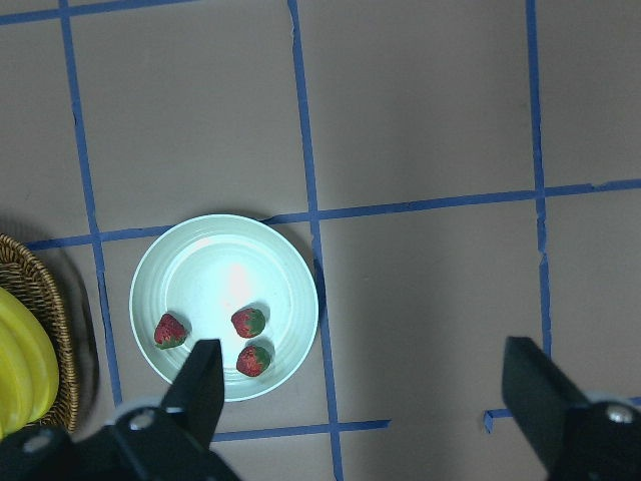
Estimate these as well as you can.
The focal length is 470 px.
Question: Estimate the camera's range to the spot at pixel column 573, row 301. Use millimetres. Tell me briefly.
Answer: I'd estimate 503 mm.

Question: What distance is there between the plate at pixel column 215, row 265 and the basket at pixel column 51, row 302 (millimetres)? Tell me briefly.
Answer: Estimated: 173 mm.

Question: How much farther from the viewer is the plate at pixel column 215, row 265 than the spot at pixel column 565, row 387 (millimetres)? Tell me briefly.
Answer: By about 386 mm.

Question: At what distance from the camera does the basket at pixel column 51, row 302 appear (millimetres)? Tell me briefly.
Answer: 487 mm from the camera.

